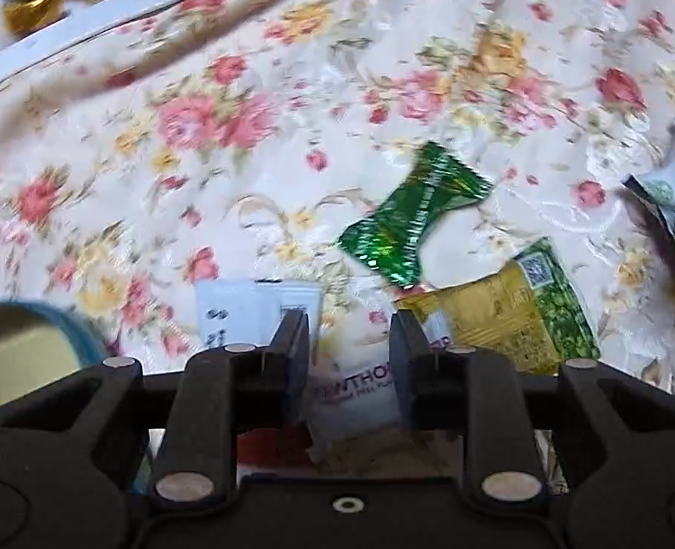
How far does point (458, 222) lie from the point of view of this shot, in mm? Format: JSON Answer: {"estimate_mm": 214}
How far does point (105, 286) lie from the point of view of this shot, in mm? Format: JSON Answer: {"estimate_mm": 219}
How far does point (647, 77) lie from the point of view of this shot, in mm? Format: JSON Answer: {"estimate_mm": 220}
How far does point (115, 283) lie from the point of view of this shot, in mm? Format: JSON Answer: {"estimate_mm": 219}
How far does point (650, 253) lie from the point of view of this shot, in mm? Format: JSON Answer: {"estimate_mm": 204}
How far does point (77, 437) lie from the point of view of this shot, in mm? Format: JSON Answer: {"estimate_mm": 71}
